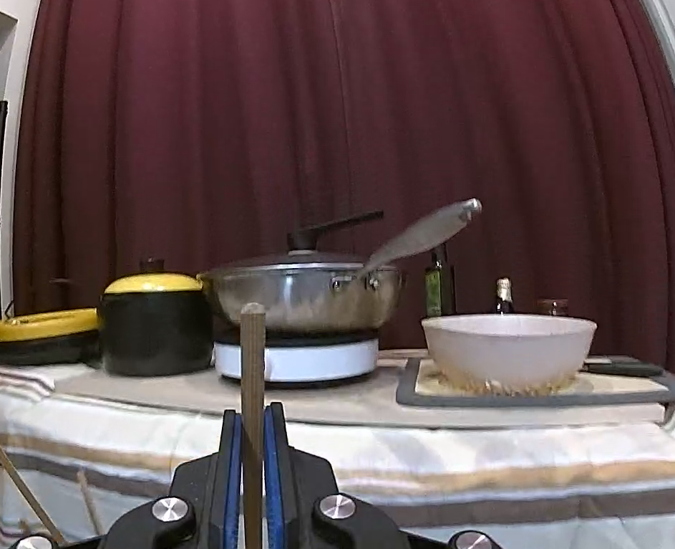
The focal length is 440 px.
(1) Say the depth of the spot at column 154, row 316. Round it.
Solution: In this image, the depth of the spot at column 154, row 316 is roughly 67 centimeters.
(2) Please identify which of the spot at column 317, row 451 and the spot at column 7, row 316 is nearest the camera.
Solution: Comparing how far the spot at column 317, row 451 and the spot at column 7, row 316 are from the camera, the nearer is the spot at column 317, row 451.
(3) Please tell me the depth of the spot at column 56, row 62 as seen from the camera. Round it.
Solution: The distance between the lens and the spot at column 56, row 62 is 105 centimeters.
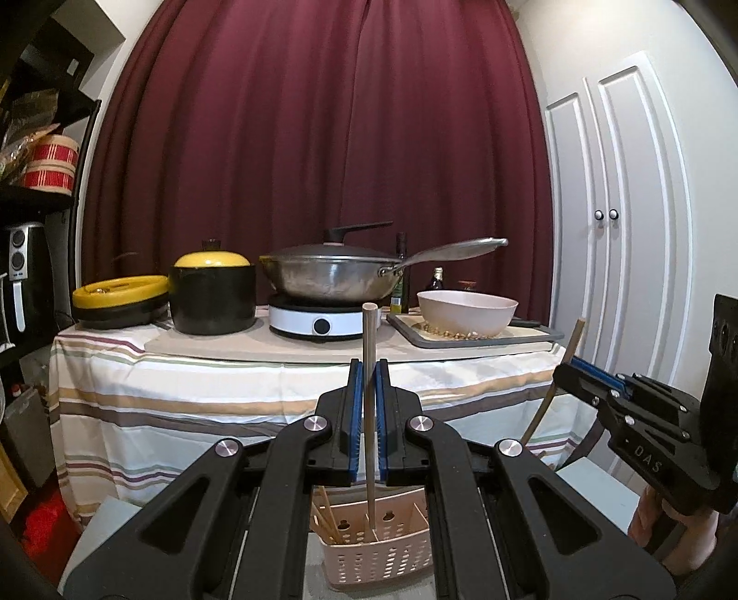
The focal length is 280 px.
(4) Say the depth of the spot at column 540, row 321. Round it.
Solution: In this image, the depth of the spot at column 540, row 321 is roughly 91 centimeters.
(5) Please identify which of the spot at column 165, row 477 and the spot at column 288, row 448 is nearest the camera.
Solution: Comparing how far the spot at column 165, row 477 and the spot at column 288, row 448 are from the camera, the nearer is the spot at column 288, row 448.
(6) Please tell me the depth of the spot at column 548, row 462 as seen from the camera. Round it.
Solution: The distance between the lens and the spot at column 548, row 462 is 48 centimeters.
